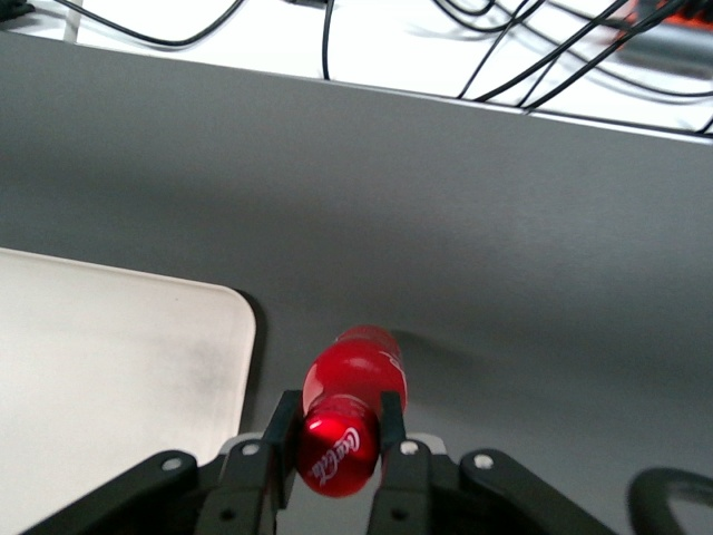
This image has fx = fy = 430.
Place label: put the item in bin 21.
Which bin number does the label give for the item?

Bin 21

Next, the distance between the point at 148,433 and the pale cream tray at pixel 106,368. Reply in plain English.

I'd say 65mm.

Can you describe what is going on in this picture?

A black two-fingered gripper is positioned around a red Coca-Cola bottle above a plain grey surface. A pale, round-cornered tray or board lies to the left. Black cables run across a white area at the top.

What depth does the camera see the small red coke bottle at pixel 348,418 at? Reply in plain English.

Close to 136mm.

Checking: how far is the point at 325,99 from the small red coke bottle at pixel 348,418? Reply in plain English.

That's roughly 295mm.

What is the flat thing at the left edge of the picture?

It is a pale cream tray or board with rounded corners.

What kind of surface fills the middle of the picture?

A plain, smooth grey surface

